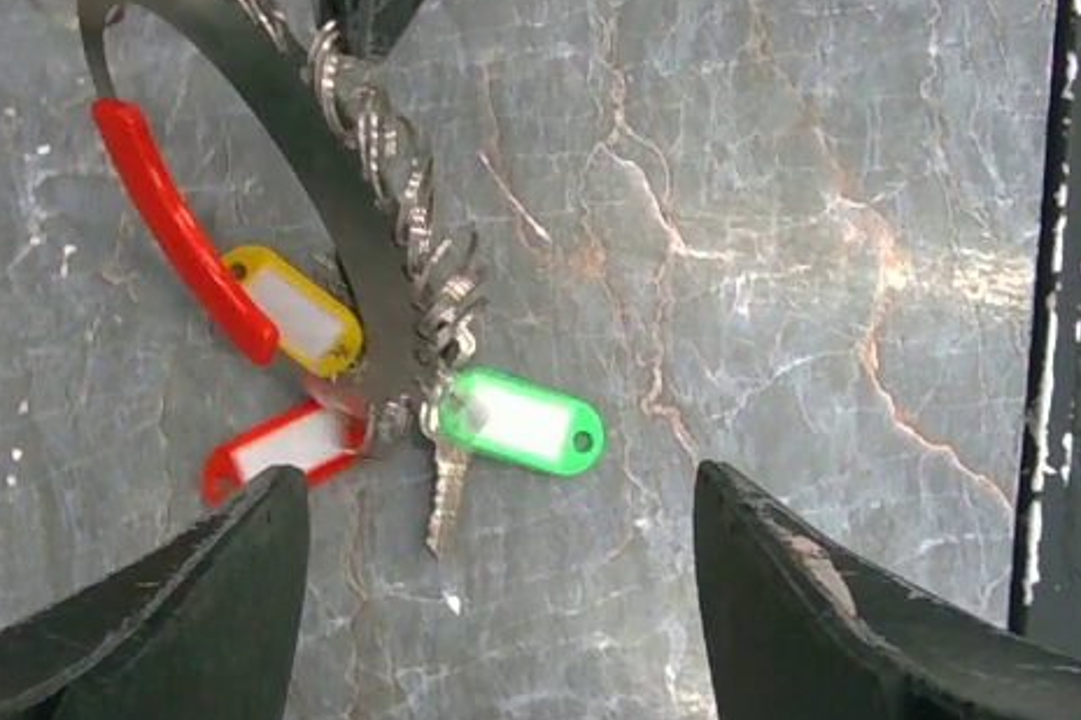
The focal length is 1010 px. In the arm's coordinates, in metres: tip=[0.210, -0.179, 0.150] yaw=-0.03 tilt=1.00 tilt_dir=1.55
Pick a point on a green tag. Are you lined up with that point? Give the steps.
Green tag: at (532, 427)
Spot straight below the gripper: (509, 486)
Gap right in the image ≈ 0.006 m
Gap up in the image ≈ 0.017 m
Image right, in the arm's axes = (cos(yaw), sin(yaw)) = (cos(-0.03), sin(-0.03)) = (1.000, -0.030)
Image up, in the arm's axes = (-sin(yaw), cos(yaw)) = (0.030, 1.000)
Move = gap right * image right + gap up * image up = 0.006 * (1.000, -0.030) + 0.017 * (0.030, 1.000) = (0.007, 0.017) m
Target = tip + move = (0.210, -0.179) + (0.007, 0.017) = (0.217, -0.162) m
Length of the move = sqrt(0.007^2 + 0.017^2) = 0.018 m
Lined up (within 0.02 m)? 0.018 < 0.02, so yes
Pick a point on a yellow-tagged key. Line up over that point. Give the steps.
Yellow-tagged key: at (318, 325)
Spot straight below the gripper: (509, 486)
Gap right in the image ≈ -0.053 m
Gap up in the image ≈ 0.046 m
Image right, in the arm's axes = (cos(yaw), sin(yaw)) = (cos(-0.03), sin(-0.03)) = (1.000, -0.030)
Image up, in the arm's axes = (-sin(yaw), cos(yaw)) = (0.030, 1.000)
Move = gap right * image right + gap up * image up = -0.053 * (1.000, -0.030) + 0.046 * (0.030, 1.000) = (-0.052, 0.048) m
Target = tip + move = (0.210, -0.179) + (-0.052, 0.048) = (0.158, -0.131) m
Length of the move = sqrt((-0.052)^2 + 0.048^2) = 0.071 m
Lined up already (within 0.02 m)? 0.071 >= 0.02, so no
